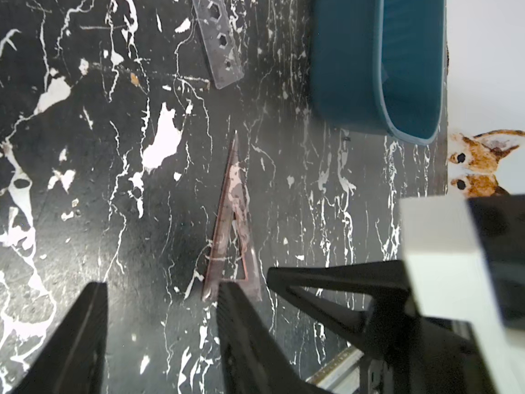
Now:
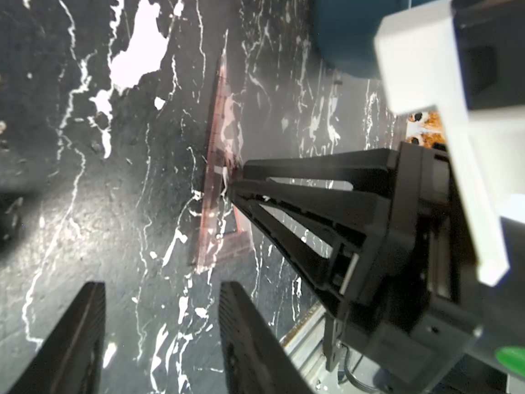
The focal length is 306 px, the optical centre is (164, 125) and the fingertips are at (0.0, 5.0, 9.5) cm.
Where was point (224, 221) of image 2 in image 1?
[236, 264]
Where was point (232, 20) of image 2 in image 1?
[234, 107]
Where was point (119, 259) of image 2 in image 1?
[150, 291]
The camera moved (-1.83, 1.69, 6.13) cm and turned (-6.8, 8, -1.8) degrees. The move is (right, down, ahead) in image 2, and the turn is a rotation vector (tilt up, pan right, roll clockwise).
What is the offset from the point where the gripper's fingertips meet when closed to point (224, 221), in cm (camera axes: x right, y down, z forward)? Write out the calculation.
In image 1: (236, 264)
Lens distortion: small
With the camera's turn undone = (236, 264) rotated by (6.8, -8, 1.8) degrees = (186, 221)
Disparity in x = 186 - 224 = -38 px
Pixels from centre = 186 - 164 = 22 px
Depth = (focal length × move right - pixels from centre × move ahead) / disparity = (306 × (-1.83) - 22 × 6.13) / (-38) = (-559.98 - 134.86) / (-38) = -694.84 / (-38) = 18.3 cm
Right of the camera ≈ 3.6 cm
Down from the camera ≈ 5.4 cm
Offset = (right, down, depth) - fingertips = (3.6, 5.4, 18.3) - (0.0, 5.0, 9.5) = (3.6, 0.4, 8.8) cm
Is that point where the fingertips would close? no
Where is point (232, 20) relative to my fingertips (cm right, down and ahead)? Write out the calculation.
In image 1: (234, 107)
Lens distortion: small, but non-square pixels can throw off triangulation
Depth ≈ 17.7 cm
Right of the camera ≈ 3.9 cm
Down from the camera ≈ -5.7 cm
Offset = (right, down, depth) - fingertips = (3.9, -5.7, 17.7) - (0.0, 5.0, 9.5) = (3.9, -10.7, 8.2) cm
Is that point where the fingertips would close? no
